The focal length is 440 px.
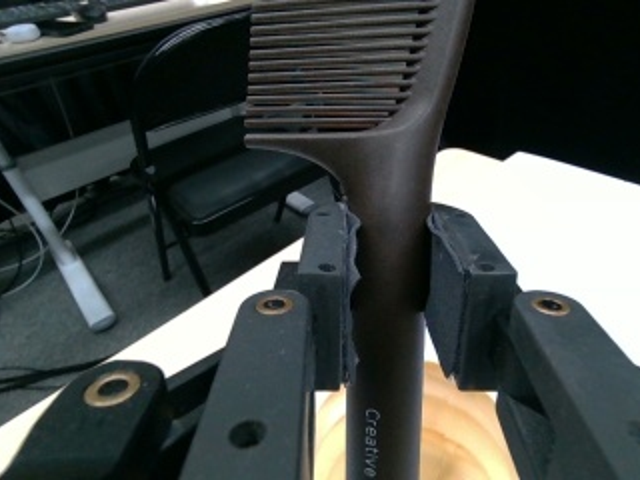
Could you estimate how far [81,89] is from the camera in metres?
1.48

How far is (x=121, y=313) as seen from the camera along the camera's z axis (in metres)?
1.31

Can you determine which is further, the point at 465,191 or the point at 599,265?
the point at 465,191

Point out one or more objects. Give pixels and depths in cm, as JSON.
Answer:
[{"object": "spatula handle", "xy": [393, 249], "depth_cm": 9.9}, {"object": "holder", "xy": [465, 441], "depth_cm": 21.2}]

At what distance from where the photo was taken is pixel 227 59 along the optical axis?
825 mm

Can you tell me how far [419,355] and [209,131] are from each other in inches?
46.17

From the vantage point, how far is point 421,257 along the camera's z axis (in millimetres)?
101

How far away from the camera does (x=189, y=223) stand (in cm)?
92.5

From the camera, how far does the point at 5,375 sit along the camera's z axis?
1.19 metres

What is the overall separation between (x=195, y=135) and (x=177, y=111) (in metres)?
0.37

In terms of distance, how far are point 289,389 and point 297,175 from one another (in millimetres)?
1001

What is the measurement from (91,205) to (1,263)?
359 millimetres

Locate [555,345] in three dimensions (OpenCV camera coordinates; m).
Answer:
(0.035, 0.016, 0.061)

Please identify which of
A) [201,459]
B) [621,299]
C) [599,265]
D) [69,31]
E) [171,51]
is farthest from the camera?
[69,31]

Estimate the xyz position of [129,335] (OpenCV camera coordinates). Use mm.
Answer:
(-524, 262, 1245)

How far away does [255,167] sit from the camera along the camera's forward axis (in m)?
1.04

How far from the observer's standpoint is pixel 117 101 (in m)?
1.57
